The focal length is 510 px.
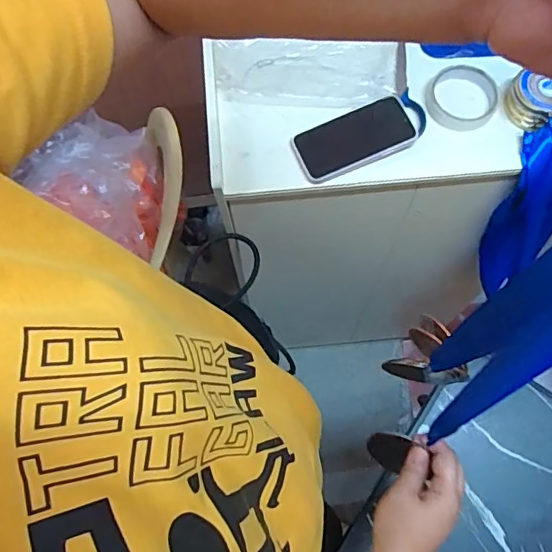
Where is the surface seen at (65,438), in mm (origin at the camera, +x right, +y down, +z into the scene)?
(-89, 69, 215)

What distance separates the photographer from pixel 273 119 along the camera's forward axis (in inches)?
24.92

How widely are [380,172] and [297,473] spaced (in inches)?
14.54

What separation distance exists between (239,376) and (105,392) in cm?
13.4

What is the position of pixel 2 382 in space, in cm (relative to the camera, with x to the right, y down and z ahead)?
(-10.6, 4.1, 19.7)

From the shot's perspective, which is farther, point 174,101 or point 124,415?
point 174,101

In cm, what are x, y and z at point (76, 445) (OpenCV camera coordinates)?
(-8.5, 7.2, 21.8)

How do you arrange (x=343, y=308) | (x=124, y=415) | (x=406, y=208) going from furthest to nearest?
(x=343, y=308) > (x=406, y=208) > (x=124, y=415)

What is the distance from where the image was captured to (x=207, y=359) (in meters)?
0.297

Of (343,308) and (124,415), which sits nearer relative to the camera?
(124,415)

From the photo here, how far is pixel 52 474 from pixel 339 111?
1.766 ft

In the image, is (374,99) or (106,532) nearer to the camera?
(106,532)

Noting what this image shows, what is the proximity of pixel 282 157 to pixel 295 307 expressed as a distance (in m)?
0.504

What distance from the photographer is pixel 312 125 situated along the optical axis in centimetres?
63.3

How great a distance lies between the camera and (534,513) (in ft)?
1.951

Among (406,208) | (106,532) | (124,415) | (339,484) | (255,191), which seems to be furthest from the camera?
(339,484)

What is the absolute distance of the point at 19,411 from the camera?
0.202 m

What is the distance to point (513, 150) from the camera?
24.51 inches

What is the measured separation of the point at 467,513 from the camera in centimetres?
59.6

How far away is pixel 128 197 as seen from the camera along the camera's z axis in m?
0.763

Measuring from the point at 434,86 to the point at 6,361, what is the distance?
1.979ft

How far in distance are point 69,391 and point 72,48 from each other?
0.515ft

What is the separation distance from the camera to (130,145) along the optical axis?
75.9 centimetres
